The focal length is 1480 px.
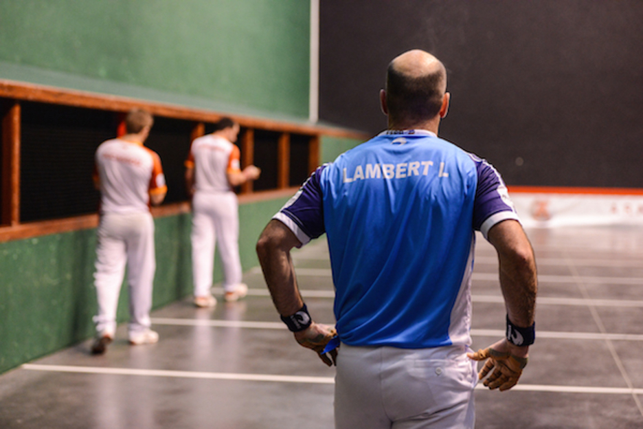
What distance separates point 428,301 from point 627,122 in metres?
30.4

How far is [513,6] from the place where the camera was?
33.7 meters

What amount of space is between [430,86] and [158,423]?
4437mm

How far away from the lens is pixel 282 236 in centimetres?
430

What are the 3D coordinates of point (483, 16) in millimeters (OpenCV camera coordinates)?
(3708, -4526, 33812)

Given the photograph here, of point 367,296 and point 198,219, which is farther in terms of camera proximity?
point 198,219

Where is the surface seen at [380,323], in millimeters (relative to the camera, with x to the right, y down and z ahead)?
(163, 303, 4102)

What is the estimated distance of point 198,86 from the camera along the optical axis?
2075cm

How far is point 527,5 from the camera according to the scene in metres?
33.6

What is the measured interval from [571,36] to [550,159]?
112 inches

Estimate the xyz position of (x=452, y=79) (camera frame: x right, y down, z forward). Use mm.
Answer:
(3060, -3157, 34500)

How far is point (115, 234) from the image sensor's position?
1112 cm

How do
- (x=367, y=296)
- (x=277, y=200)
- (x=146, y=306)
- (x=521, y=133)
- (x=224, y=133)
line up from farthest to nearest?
(x=521, y=133)
(x=277, y=200)
(x=224, y=133)
(x=146, y=306)
(x=367, y=296)

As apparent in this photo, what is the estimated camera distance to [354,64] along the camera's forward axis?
115ft

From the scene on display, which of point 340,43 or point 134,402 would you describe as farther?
point 340,43

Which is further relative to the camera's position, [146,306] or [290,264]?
[146,306]

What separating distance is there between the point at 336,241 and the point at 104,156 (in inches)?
275

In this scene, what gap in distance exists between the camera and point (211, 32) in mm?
21687

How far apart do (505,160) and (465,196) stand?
30704 mm

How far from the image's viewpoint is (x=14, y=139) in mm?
9977

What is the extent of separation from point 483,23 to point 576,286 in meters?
17.3

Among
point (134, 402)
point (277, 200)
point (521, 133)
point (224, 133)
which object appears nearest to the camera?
point (134, 402)

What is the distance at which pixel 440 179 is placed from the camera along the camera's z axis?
4.01 m
